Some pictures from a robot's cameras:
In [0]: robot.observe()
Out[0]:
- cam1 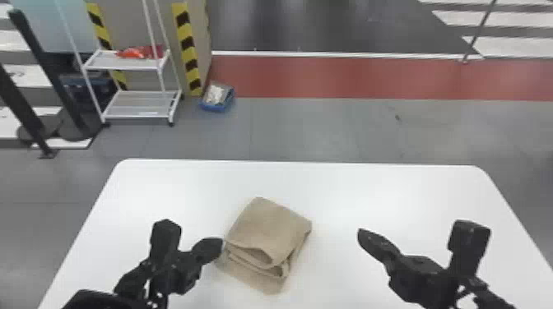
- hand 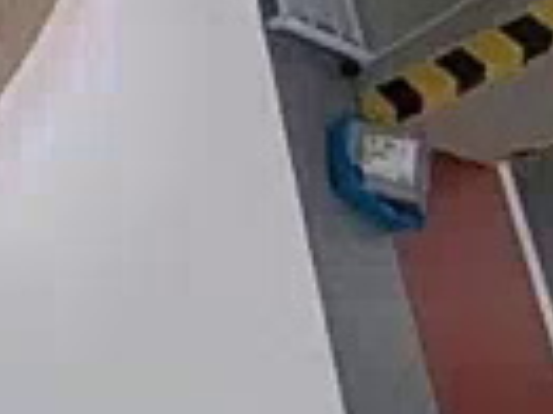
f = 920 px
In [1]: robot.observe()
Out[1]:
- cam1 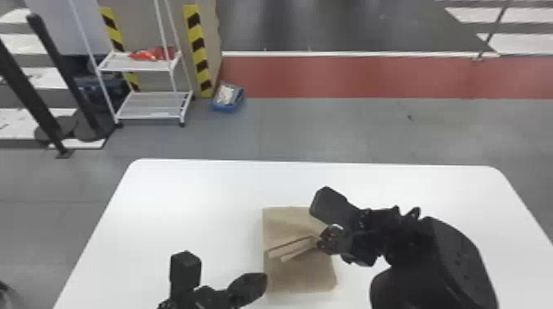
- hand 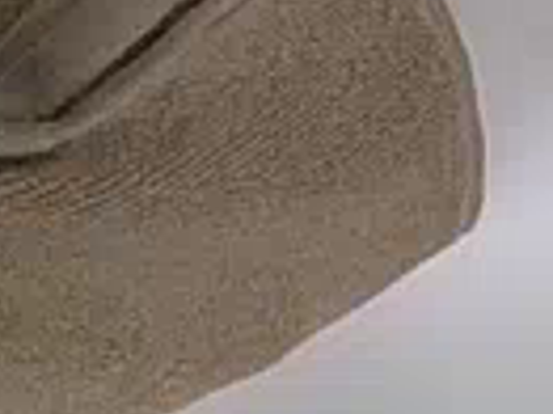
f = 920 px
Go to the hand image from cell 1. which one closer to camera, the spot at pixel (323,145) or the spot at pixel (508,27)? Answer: The spot at pixel (323,145).
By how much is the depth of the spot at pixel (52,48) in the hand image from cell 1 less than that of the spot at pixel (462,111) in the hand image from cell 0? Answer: 2.30 meters.
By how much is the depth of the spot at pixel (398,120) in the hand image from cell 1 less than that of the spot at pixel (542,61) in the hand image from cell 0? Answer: 2.03 meters.
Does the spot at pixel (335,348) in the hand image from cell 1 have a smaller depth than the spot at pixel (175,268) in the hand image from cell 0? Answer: Yes.
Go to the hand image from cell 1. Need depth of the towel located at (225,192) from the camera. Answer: Roughly 0.29 meters.
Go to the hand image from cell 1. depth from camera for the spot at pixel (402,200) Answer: Roughly 0.33 meters.
